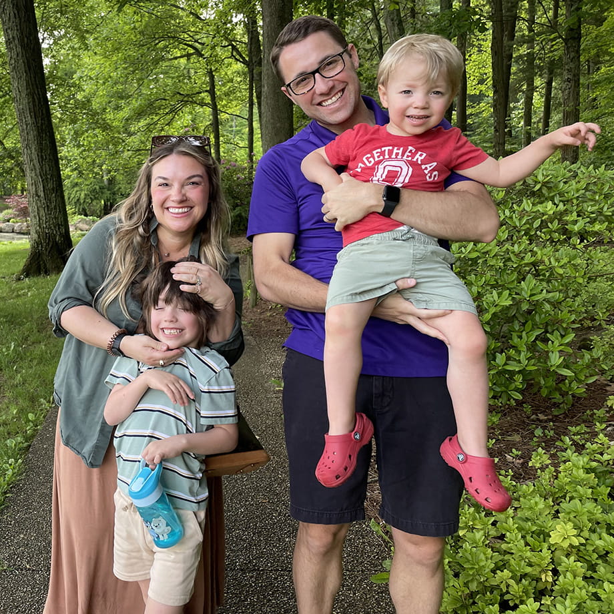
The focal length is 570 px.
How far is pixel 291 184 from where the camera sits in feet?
7.07

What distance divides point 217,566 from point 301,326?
1.20 metres

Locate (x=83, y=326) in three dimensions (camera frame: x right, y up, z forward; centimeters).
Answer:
(-81, -7, 204)

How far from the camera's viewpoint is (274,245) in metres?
2.14

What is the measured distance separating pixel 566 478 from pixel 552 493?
0.11 metres

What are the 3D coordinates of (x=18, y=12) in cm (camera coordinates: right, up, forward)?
(-498, 509, 976)

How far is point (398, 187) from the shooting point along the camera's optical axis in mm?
1937

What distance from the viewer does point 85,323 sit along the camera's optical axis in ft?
6.69

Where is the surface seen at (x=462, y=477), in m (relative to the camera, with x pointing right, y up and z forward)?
(0.53, -0.58, 1.92)

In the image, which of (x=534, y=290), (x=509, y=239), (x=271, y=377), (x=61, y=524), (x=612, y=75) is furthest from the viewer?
(x=612, y=75)

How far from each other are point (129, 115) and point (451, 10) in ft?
47.5

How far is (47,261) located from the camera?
1048cm

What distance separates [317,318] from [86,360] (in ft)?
2.92

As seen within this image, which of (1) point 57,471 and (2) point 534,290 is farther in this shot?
(2) point 534,290

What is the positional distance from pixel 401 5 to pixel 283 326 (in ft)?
28.7

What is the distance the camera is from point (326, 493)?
82.4 inches

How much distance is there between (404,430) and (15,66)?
416 inches

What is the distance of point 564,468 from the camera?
299 centimetres

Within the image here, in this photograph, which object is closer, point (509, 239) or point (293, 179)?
point (293, 179)

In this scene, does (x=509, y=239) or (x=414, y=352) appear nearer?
(x=414, y=352)

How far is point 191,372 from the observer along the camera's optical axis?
2.02m

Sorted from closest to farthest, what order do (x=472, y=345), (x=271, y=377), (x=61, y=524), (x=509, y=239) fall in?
(x=472, y=345), (x=61, y=524), (x=509, y=239), (x=271, y=377)

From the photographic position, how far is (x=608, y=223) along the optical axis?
3.77 metres
